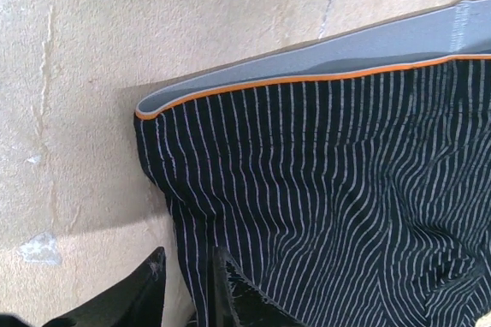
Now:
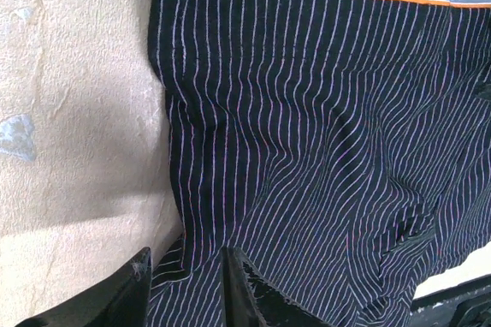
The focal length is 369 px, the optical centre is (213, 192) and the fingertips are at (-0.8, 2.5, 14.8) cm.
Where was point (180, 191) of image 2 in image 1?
[189, 275]
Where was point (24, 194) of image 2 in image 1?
[57, 290]
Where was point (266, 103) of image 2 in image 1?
[262, 186]
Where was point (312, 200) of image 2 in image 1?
[330, 258]
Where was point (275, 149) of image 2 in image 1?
[276, 226]
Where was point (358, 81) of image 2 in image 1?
[355, 151]
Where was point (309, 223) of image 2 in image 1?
[332, 277]
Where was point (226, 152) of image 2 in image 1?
[227, 237]
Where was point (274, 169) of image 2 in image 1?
[280, 243]
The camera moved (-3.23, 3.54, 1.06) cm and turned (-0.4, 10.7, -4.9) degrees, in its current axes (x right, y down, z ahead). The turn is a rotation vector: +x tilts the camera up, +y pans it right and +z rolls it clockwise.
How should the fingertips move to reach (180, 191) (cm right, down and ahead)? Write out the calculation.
Same point in image 1: (189, 275)
Lens distortion: small
Corrected for the turn = (189, 275) rotated by (0.4, -10.7, 4.9) degrees = (111, 269)
Disparity in y = 269 - 191 = 78 px
Pixels from centre = 269 - 192 = 77 px
Depth = (focal length * move down - pixels from centre * move ahead) / disparity = (369 * 3.54 - 77 * 1.06) / 78 = (1306.26 - 81.62) / 78 = 1224.64 / 78 = 15.7 cm
Right of the camera = (x - centre x) * depth / focal length = (180 - 213) * 15.7 / 369 = -1.4 cm
Down from the camera = (y - centre y) * depth / focal length = (191 - 192) * 15.7 / 369 = 0.0 cm
From the fingertips = (right, down, depth) - fingertips = (-1.4, 0.0, 15.7) - (-0.8, 2.5, 14.8) = (-0.6, -2.5, 0.9) cm
Between the fingers? no
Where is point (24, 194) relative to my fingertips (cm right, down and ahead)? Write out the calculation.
Same point in image 1: (57, 290)
Lens distortion: small
Corrected for the turn = (57, 290) rotated by (0.4, -10.7, 4.9) degrees = (-41, 279)
Disparity in y = 279 - 194 = 85 px
Pixels from centre = 279 - 192 = 87 px
Depth = (focal length * move down - pixels from centre * move ahead) / disparity = (369 * 3.54 - 87 * 1.06) / 85 = (1306.26 - 92.22) / 85 = 1214.04 / 85 = 14.3 cm
Right of the camera = (x - centre x) * depth / focal length = (24 - 213) * 14.3 / 369 = -7.3 cm
Down from the camera = (y - centre y) * depth / focal length = (194 - 192) * 14.3 / 369 = 0.1 cm
From the fingertips = (right, down, depth) - fingertips = (-7.3, 0.1, 14.3) - (-0.8, 2.5, 14.8) = (-6.5, -2.4, -0.5) cm
Between the fingers? no
